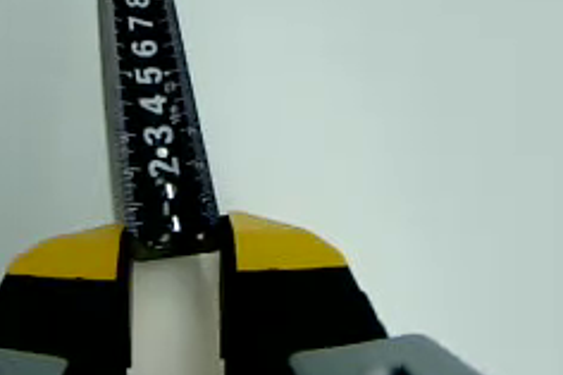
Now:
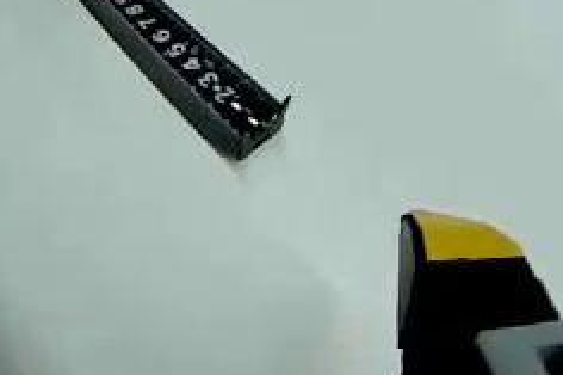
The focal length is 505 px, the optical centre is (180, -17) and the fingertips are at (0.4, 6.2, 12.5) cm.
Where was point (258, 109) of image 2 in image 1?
[191, 212]
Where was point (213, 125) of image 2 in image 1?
[123, 205]
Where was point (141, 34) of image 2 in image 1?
[120, 36]
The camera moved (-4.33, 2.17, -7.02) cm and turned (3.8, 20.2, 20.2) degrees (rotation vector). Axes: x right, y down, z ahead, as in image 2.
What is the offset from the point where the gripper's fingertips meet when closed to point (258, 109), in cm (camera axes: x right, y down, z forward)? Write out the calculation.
Same point in image 1: (191, 212)
Lens distortion: large, but it mostly cancels out here
With the camera's turn undone = (191, 212) rotated by (-3.8, -20.2, -20.2) degrees = (100, 273)
Shift in y = 273 − 109 = 164 px
Pixels from centre = 273 − (-17) = 290 px
Depth = (focal length × move down − pixels from centre × move ahead) ÷ shift = (505 × 2.17 − 290 × (-7.02)) ÷ 164 = (1095.85 − (-2035.8)) ÷ 164 = 3131.65 ÷ 164 = 19.1 cm
Right of the camera = (x − centre x) × depth ÷ focal length = (258 − 180) × 19.1 ÷ 505 = 3.0 cm
Down from the camera = (y − centre y) × depth ÷ focal length = (109 − (-17)) × 19.1 ÷ 505 = 4.8 cm
From the fingertips = (right, down, depth) − fingertips = (3.0, 4.8, 19.1) − (0.4, 6.2, 12.5) = (2.6, -1.4, 6.6) cm
Between the fingers? no
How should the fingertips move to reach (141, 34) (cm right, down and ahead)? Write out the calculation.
Same point in image 1: (120, 36)
Lens distortion: small
With the camera's turn undone = (120, 36) rotated by (-3.8, -20.2, -20.2) degrees = (-42, 131)
Shift in x = -42 − 141 = -183 px
Pixels from centre = -42 − 180 = -222 px
Depth = (focal length × move right − pixels from centre × move ahead) ÷ shift = (505 × (-4.33) − (-222) × (-7.02)) ÷ (-183) = (-2186.65 − 1558.44) ÷ (-183) = -3745.09 ÷ (-183) = 20.5 cm
Right of the camera = (x − centre x) × depth ÷ focal length = (141 − 180) × 20.5 ÷ 505 = -1.6 cm
Down from the camera = (y − centre y) × depth ÷ focal length = (34 − (-17)) × 20.5 ÷ 505 = 2.1 cm
From the fingertips = (right, down, depth) − fingertips = (-1.6, 2.1, 20.5) − (0.4, 6.2, 12.5) = (-2.0, -4.1, 8.0) cm
Between the fingers? no
